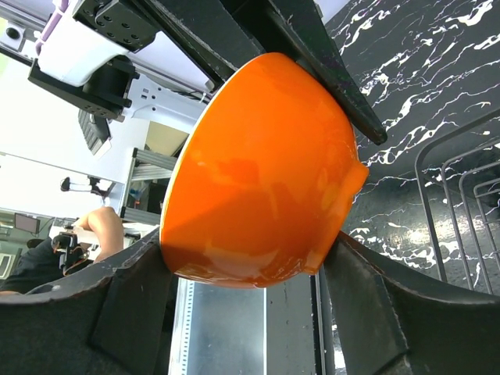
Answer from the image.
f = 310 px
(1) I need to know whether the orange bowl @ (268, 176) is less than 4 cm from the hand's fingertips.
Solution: No.
